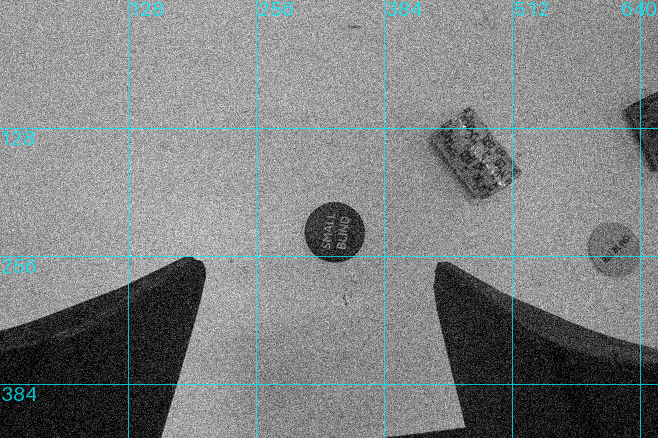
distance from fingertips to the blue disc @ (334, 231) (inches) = 6.9
